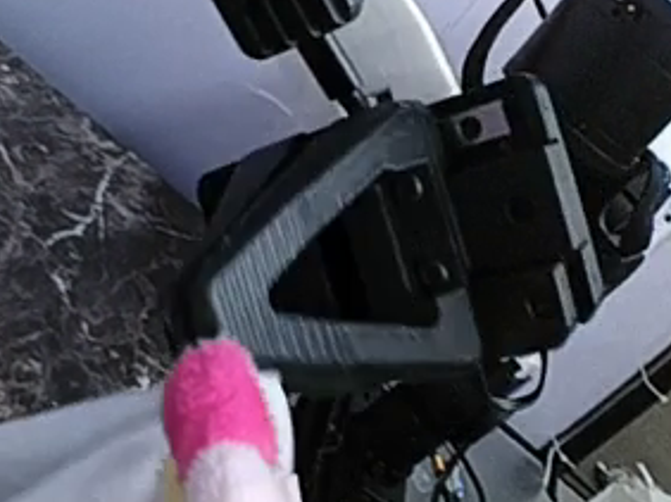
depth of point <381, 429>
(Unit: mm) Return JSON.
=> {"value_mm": 624}
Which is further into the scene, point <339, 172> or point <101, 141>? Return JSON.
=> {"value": "point <101, 141>"}
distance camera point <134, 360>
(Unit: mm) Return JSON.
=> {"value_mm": 535}
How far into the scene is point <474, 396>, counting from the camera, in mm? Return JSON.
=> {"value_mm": 570}
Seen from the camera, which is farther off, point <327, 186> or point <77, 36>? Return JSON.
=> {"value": "point <77, 36>"}
